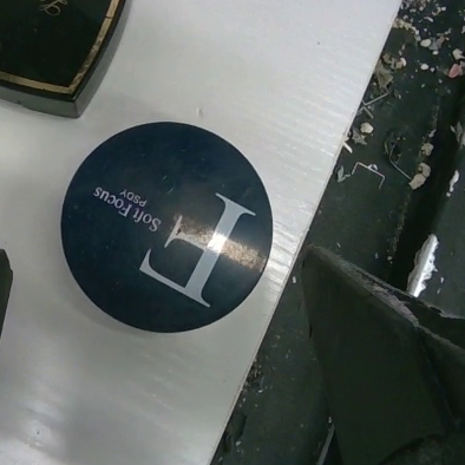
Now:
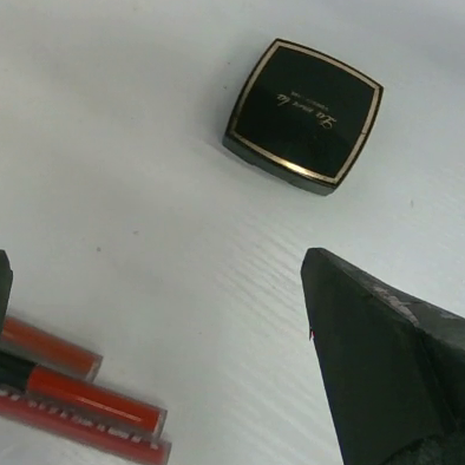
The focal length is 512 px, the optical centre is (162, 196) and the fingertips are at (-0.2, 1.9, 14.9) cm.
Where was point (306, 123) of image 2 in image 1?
[23, 12]
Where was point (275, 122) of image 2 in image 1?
out of view
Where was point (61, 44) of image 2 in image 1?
out of view
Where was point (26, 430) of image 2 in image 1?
out of view
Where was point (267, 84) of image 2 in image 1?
out of view
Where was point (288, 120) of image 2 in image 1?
out of view
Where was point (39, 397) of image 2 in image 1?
out of view
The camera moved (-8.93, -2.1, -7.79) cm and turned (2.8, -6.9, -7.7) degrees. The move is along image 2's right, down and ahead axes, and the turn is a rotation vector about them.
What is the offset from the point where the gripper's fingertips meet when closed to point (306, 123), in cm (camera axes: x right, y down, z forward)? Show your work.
Same point in image 1: (23, 12)
Lens distortion: small
Corrected for the turn = (23, 12) rotated by (-2.8, 6.9, 7.7) degrees = (112, 31)
Parallax in x = 112 − 306 = -194 px
Pixels from centre = 112 − 162 = -50 px
Depth = (focal length × move right − pixels from centre × move ahead) / parallax = (512 × (-8.93) − (-50) × (-7.79)) / (-194) = (-4572.16 − 389.5) / (-194) = -4961.66 / (-194) = 25.6 cm
Right of the camera = (x − centre x) × depth / focal length = (306 − 162) × 25.6 / 512 = 7.2 cm
Down from the camera = (y − centre y) × depth / focal length = (123 − 196) × 25.6 / 512 = -3.7 cm
From the fingertips = (right, down, depth) − fingertips = (7.2, -3.7, 25.6) − (-0.2, 1.9, 14.9) = (7.4, -5.6, 10.7) cm
If I closed now, would that point be between the fingertips? no
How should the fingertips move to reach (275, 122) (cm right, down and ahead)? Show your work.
Same point in image 1: out of view, so can't triangulate
Depth ≈ 25.5 cm
Right of the camera = (x − centre x) × depth / focal length = (275 − 162) × 25.5 / 512 = 5.6 cm
Down from the camera = (y − centre y) × depth / focal length = (122 − 196) × 25.5 / 512 = -3.7 cm
From the fingertips = (right, down, depth) − fingertips = (5.6, -3.7, 25.5) − (-0.2, 1.9, 14.9) = (5.8, -5.6, 10.6) cm
If I closed now, would that point be between the fingertips? no
